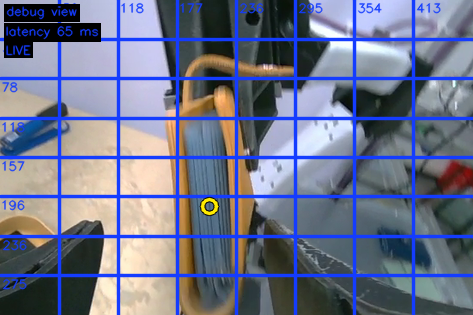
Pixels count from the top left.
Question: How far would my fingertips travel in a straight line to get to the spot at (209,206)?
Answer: 3.3 cm

